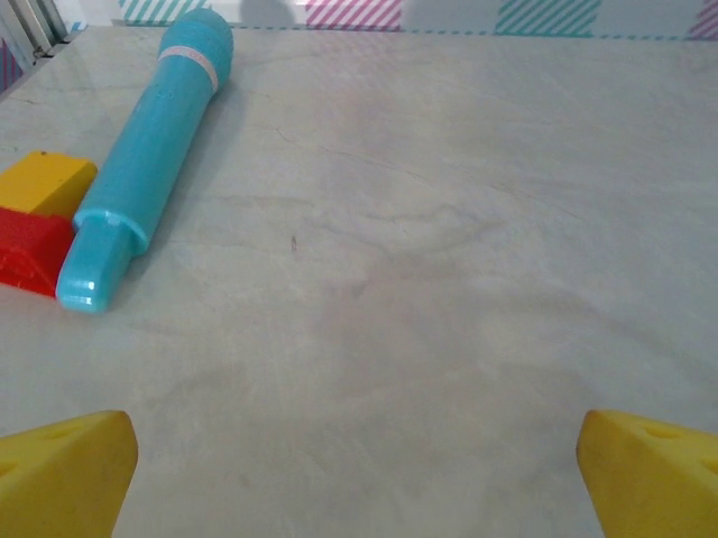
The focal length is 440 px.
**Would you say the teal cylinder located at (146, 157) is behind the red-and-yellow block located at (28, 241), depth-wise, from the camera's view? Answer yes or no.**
Yes.

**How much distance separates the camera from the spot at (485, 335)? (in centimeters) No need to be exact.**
It's about 18 centimeters away.

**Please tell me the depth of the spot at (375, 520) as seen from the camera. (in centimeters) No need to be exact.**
It's 14 centimeters away.

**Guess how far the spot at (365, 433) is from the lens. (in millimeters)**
Close to 153 millimeters.

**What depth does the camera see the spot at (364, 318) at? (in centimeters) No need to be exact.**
About 18 centimeters from the camera.

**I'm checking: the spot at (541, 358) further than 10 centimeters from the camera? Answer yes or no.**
Yes.

